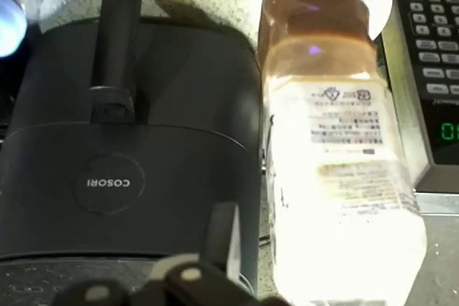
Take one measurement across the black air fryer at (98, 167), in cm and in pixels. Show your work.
Real span ≈ 24.5 cm
Edges: (5, 140), (259, 215)
Span in pixels = √((259 - 5)² + (215 - 140)²) = 265 px
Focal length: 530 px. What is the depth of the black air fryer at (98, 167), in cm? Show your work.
Depth = focal length · real span / span in pixels = 530 · 24.5 / 265 = 49.0 cm
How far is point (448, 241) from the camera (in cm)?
41.2
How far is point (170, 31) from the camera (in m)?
0.549
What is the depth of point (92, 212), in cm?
42.8
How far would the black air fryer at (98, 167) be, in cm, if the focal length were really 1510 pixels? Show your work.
Depth = focal length · real span / span in pixels = 1510 · 24.5 / 265 = 139.6 cm
